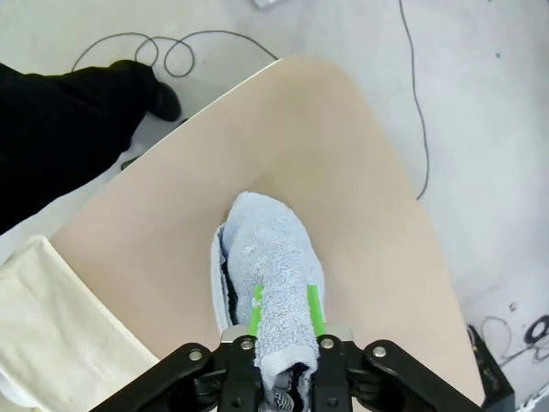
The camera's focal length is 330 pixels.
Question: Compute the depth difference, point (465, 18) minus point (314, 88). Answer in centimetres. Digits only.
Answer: 74.4

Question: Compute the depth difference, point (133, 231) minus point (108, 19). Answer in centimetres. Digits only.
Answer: -70.5

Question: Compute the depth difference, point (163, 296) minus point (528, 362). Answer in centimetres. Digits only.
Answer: -135.9

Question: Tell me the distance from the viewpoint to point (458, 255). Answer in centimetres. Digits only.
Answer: 133.7

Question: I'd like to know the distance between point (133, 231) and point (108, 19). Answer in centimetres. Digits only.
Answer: 111.2

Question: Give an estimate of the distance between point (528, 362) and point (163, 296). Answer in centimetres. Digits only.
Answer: 253.9

